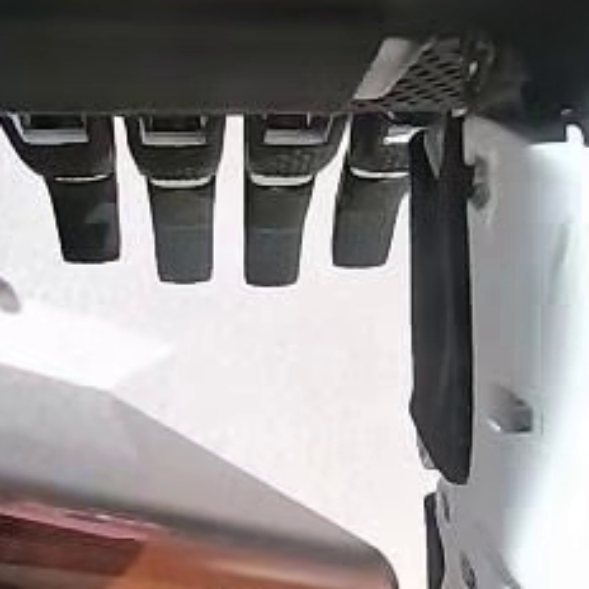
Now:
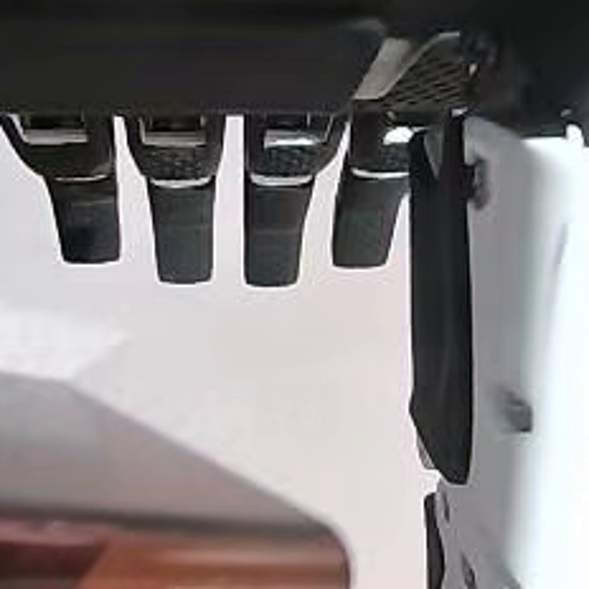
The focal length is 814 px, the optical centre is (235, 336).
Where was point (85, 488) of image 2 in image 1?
[107, 479]
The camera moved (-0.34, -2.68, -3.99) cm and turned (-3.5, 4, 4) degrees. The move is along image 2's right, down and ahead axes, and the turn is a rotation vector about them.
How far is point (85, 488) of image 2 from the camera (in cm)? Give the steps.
Match in image 1: (107, 479)
Lens distortion: small
Without the rotation = (107, 479) rotated by (3.5, -4, -4) degrees = (58, 440)
Shift in y = 440 - 488 = -48 px
Pixels from centre = 440 - 336 = 104 px
Depth = (focal length * move down - pixels from centre * move ahead) / shift = (814 * (-2.68) - 104 * (-3.99)) / (-48) = (-2181.52 - (-414.96)) / (-48) = -1766.56 / (-48) = 36.8 cm
